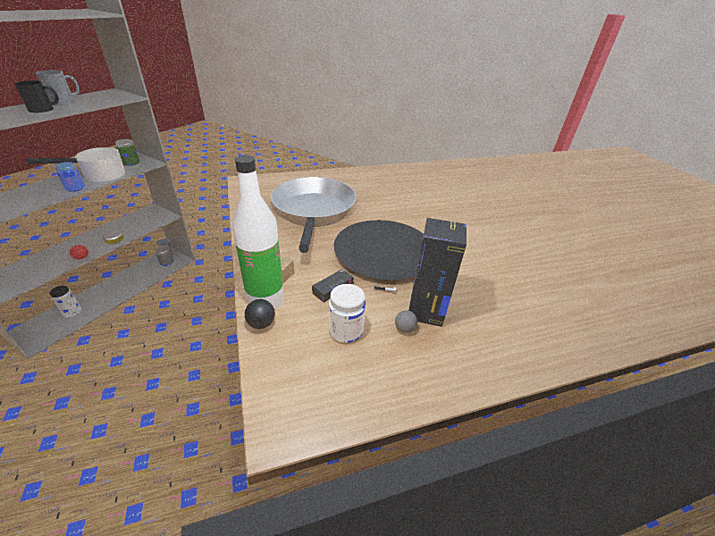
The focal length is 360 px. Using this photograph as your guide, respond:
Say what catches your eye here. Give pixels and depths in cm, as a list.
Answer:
- bottle (256,238): 60.9 cm
- plate (380,248): 90.1 cm
- box (331,282): 76.1 cm
- pan (313,204): 105.9 cm

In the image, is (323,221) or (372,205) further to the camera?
(372,205)

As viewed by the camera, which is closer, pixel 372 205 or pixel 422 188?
pixel 372 205

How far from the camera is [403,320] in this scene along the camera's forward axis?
2.196ft

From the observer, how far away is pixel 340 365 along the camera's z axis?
0.63 meters

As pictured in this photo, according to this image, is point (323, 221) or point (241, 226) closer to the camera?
point (241, 226)

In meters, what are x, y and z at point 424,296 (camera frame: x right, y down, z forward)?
(0.125, 0.053, 0.673)

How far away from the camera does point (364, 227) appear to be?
3.130ft

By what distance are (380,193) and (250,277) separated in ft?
2.00

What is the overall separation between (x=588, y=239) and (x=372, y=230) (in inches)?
23.68

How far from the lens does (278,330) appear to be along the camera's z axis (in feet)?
2.24

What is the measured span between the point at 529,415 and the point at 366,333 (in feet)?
3.96

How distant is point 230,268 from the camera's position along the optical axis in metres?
2.17

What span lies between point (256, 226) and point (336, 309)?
0.20 meters

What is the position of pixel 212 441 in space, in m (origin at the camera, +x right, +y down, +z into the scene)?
(-0.555, 0.664, 1.371)

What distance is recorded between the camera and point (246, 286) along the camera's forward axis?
68.7 centimetres

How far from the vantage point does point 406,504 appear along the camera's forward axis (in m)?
0.26

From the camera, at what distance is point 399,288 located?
0.79 m
